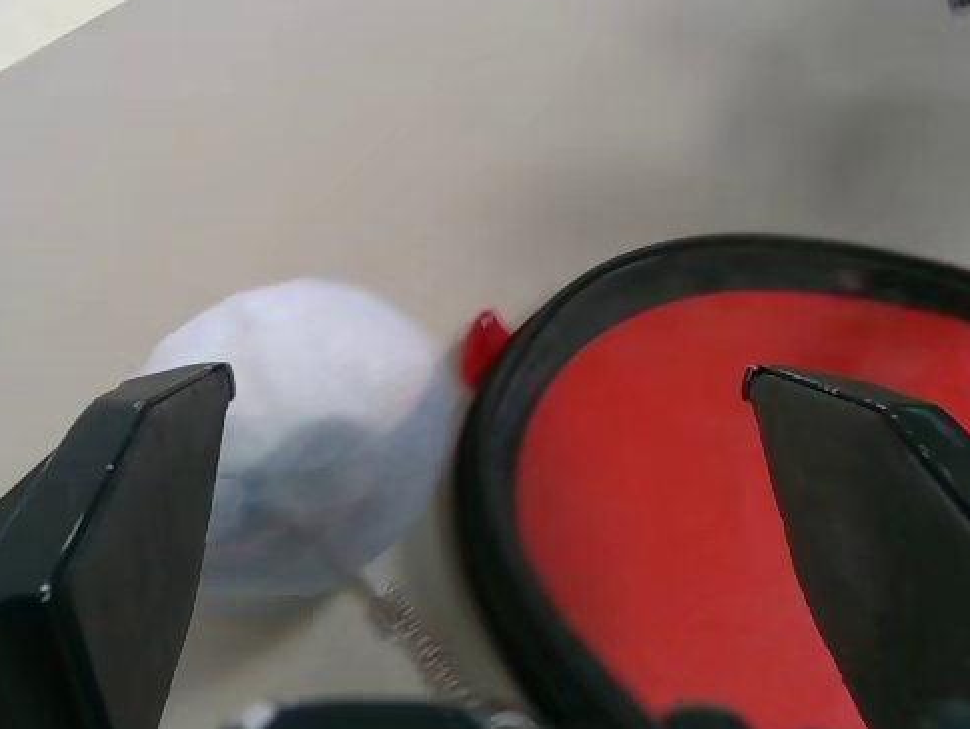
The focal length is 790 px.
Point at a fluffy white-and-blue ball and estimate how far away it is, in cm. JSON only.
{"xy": [340, 414], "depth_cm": 15.0}
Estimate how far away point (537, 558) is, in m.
0.174
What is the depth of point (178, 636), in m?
0.080
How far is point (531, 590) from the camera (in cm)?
16.2
